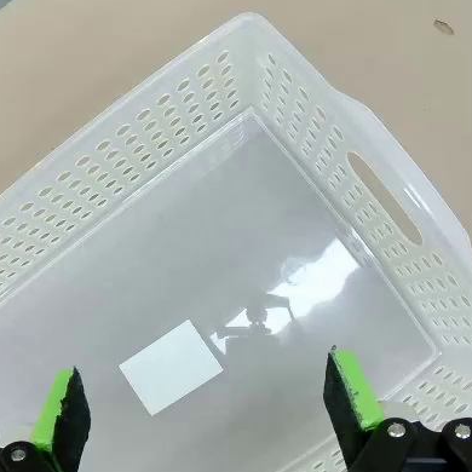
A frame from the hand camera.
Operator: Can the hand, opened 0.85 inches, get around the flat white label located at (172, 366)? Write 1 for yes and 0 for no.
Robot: 0
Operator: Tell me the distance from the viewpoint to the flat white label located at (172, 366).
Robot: 24.1 centimeters
